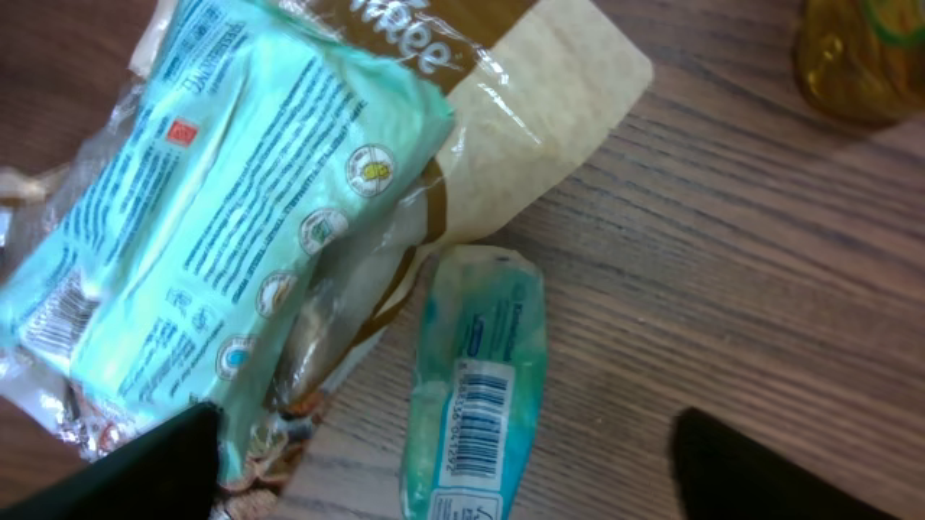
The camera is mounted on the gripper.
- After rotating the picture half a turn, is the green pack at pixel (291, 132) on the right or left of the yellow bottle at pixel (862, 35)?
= right
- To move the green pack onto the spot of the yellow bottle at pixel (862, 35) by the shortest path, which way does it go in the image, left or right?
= right
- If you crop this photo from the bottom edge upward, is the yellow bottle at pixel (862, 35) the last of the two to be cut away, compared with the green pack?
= yes
